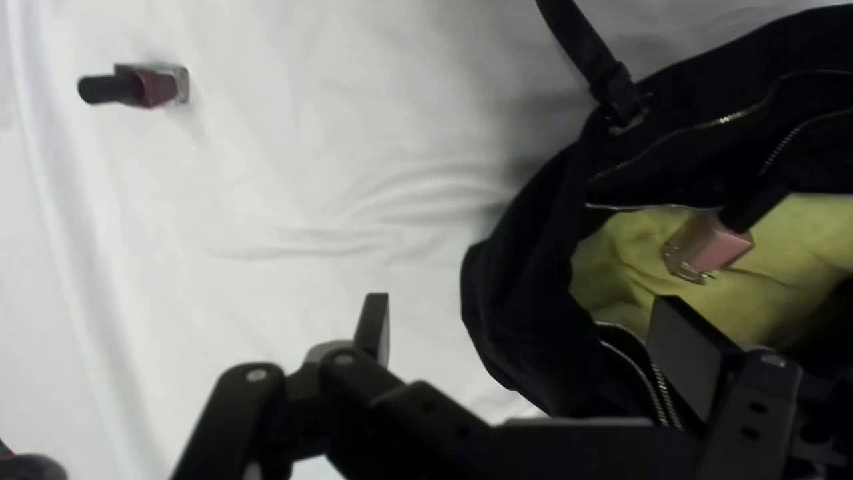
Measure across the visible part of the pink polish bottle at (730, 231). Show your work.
Actual size ≈ 3.1 cm
Edge pixels: (715, 211), (746, 253)
Size in pixels = sqrt((746 - 715)^2 + (253 - 211)^2) = 52 px
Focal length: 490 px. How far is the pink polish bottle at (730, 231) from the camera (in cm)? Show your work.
Distance = focal length * actual size / size in pixels = 490 * 3.1 / 52 = 29.2 cm
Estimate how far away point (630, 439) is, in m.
0.092
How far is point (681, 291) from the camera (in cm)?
32.3
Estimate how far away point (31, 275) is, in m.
0.460
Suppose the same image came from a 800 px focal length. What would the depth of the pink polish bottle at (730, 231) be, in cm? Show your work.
Distance = focal length * actual size / size in pixels = 800 * 3.1 / 52 = 47.7 cm
